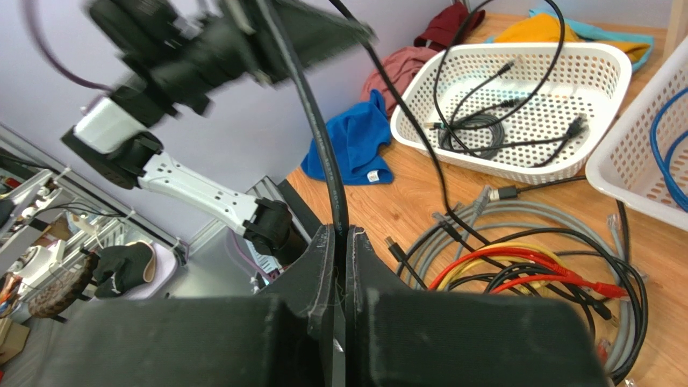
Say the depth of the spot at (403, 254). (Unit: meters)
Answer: ~0.588 meters
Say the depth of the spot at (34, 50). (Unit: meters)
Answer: ~0.619 meters
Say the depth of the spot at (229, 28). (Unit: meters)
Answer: ~0.293 meters
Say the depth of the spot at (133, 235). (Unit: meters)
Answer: ~1.109 meters
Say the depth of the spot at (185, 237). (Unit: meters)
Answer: ~0.920 meters
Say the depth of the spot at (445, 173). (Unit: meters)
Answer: ~0.664 meters
